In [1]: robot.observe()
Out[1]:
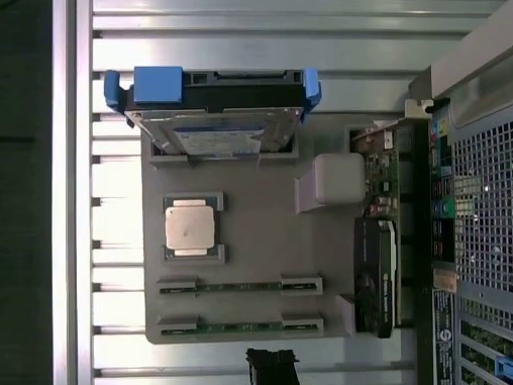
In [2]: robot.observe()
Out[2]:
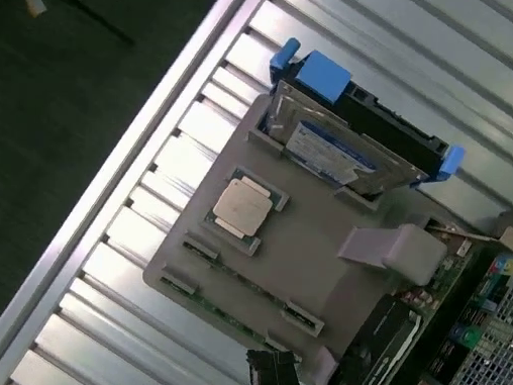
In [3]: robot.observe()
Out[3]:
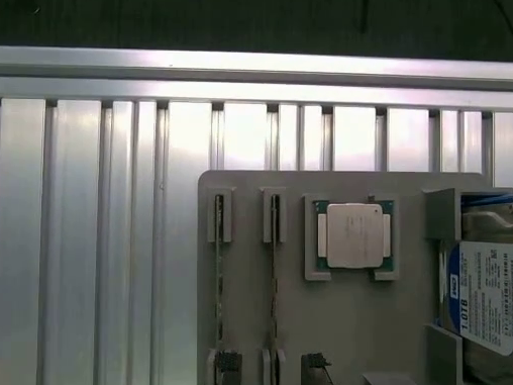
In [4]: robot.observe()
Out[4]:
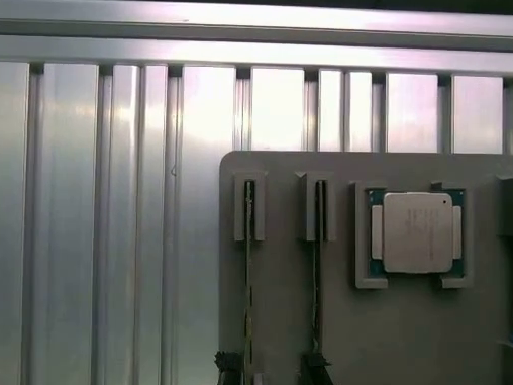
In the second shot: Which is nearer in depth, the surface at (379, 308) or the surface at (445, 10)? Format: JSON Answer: {"result": "surface at (379, 308)"}
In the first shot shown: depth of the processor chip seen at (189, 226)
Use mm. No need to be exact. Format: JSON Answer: {"result_mm": 351}
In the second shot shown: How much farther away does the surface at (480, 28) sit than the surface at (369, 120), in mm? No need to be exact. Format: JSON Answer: {"result_mm": 173}
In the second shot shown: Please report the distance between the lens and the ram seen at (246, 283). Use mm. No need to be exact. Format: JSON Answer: {"result_mm": 359}
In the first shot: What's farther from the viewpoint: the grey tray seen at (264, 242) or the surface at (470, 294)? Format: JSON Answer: {"result": "grey tray seen at (264, 242)"}
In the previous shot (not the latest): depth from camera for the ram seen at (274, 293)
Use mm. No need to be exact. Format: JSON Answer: {"result_mm": 268}
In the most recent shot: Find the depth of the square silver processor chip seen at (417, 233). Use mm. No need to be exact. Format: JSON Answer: {"result_mm": 211}
